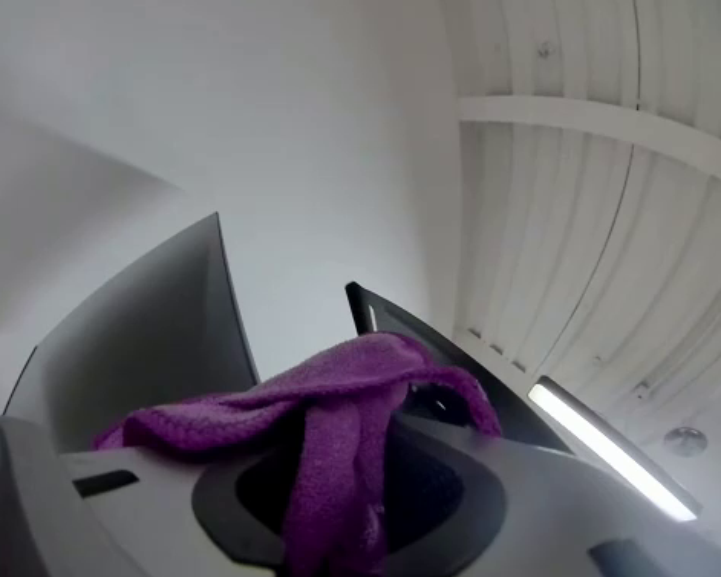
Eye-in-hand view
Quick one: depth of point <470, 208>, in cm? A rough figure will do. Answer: Point <470, 208> sits 128 centimeters from the camera.
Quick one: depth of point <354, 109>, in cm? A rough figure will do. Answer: Point <354, 109> sits 68 centimeters from the camera.
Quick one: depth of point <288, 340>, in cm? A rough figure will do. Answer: Point <288, 340> sits 101 centimeters from the camera.
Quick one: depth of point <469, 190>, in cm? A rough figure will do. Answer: Point <469, 190> sits 120 centimeters from the camera.
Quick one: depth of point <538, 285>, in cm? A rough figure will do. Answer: Point <538, 285> sits 124 centimeters from the camera.
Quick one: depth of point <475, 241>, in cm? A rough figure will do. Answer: Point <475, 241> sits 147 centimeters from the camera.
